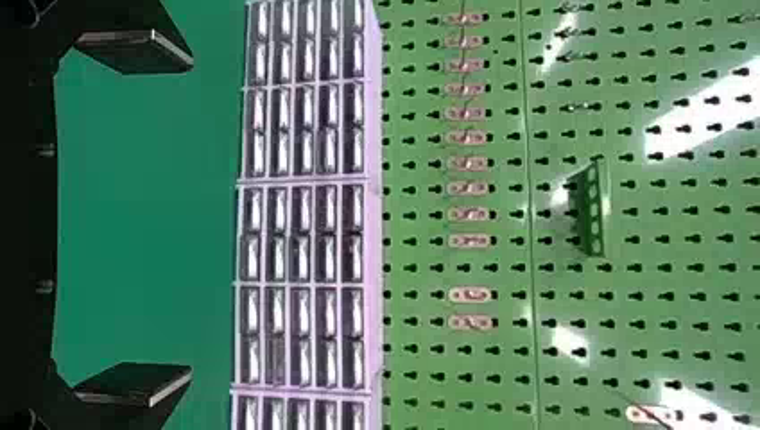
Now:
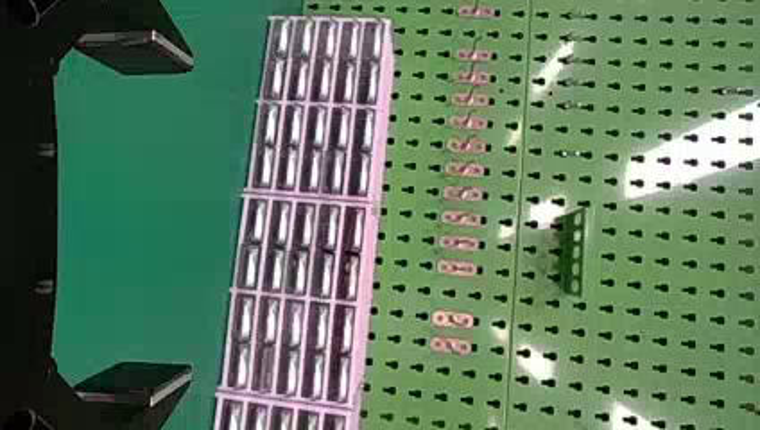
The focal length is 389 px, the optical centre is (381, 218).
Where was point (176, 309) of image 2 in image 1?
[174, 303]
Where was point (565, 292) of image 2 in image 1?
[587, 255]
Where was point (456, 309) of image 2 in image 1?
[472, 284]
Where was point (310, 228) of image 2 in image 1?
[308, 212]
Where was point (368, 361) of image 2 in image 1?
[386, 346]
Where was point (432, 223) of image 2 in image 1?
[438, 196]
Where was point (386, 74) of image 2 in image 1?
[371, 44]
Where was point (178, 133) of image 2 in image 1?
[156, 120]
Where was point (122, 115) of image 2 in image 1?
[89, 100]
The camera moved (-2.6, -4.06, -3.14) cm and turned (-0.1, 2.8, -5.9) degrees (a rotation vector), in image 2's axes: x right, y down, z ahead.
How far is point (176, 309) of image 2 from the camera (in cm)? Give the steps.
In image 1: (174, 303)
Lens distortion: small
With the camera's turn undone = (174, 303) rotated by (0.1, -2.8, 5.9) degrees = (141, 281)
Parallax in x = 141 - 176 = -35 px
Pixels from centre = 141 - 381 = -240 px
Depth = (focal length * move right - pixels from centre * move ahead) / parallax = (389 * (-2.6) - (-240) * (-3.14)) / (-35) = (-1011.4 - 753.6) / (-35) = -1765 / (-35) = 50.4 cm
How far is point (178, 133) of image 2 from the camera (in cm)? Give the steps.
In image 1: (156, 120)
Lens distortion: small
With the camera's turn undone = (156, 120) rotated by (0.1, -2.8, 5.9) degrees = (142, 92)
Parallax in y = 92 - 133 = -41 px
Pixels from centre = 92 - 218 = -126 px
Depth = (focal length * move down - pixels from centre * move ahead) / parallax = (389 * (-4.06) - (-126) * (-3.14)) / (-41) = (-1579.34 - 395.64) / (-41) = -1974.98 / (-41) = 48.2 cm
